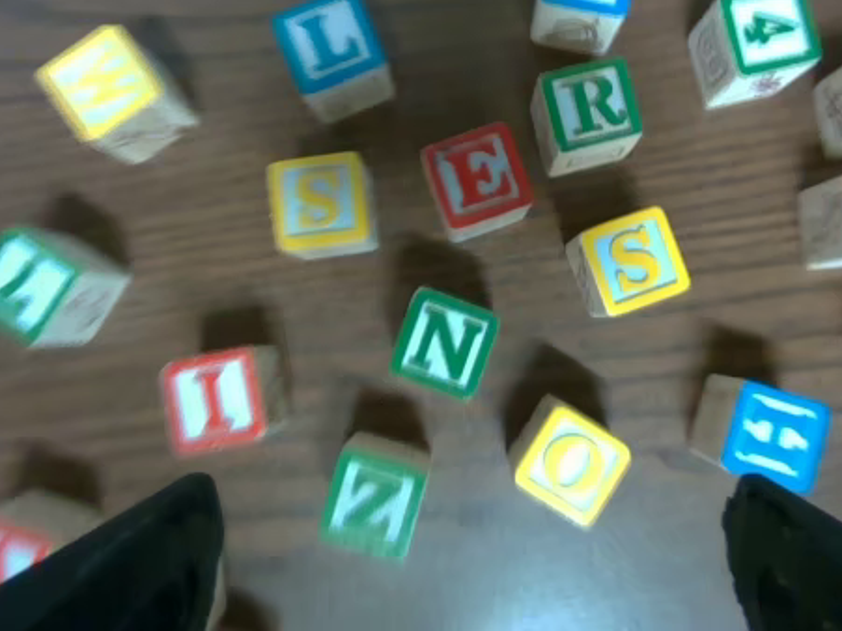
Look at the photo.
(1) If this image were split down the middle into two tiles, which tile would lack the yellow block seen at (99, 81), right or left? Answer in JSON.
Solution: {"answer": "right"}
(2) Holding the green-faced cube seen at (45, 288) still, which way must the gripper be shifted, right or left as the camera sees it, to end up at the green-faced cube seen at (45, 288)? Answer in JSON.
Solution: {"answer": "left"}
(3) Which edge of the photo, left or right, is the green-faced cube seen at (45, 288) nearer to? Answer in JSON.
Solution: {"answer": "left"}
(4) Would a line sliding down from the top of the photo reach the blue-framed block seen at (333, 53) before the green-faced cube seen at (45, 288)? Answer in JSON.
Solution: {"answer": "yes"}
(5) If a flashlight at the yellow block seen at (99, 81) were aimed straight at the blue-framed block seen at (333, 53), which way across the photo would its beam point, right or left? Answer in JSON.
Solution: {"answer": "right"}
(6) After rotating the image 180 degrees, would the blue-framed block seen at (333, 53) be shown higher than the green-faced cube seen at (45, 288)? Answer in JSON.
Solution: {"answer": "no"}
